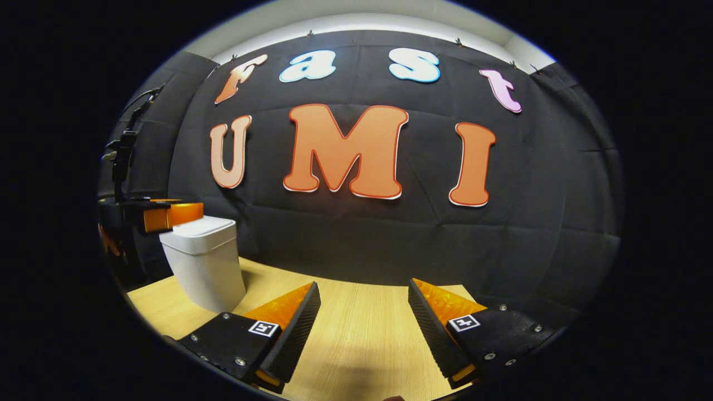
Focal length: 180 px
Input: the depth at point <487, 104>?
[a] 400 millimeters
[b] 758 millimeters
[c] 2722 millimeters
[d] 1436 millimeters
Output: a
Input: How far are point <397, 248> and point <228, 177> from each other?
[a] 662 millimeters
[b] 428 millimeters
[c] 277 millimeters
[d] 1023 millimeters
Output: a
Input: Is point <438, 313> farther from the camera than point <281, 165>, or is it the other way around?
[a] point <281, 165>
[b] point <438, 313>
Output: a
